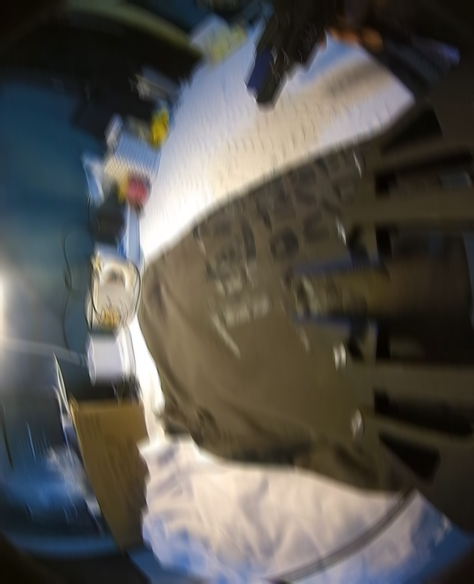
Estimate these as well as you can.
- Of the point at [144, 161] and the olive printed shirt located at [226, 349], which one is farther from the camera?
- the point at [144, 161]
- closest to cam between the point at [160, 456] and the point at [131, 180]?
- the point at [160, 456]
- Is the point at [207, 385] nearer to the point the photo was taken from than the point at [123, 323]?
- yep
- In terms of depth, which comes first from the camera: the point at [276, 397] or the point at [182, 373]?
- the point at [276, 397]
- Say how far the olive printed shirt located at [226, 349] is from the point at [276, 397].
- 0.061 m
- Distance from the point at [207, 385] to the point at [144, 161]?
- 0.481 m
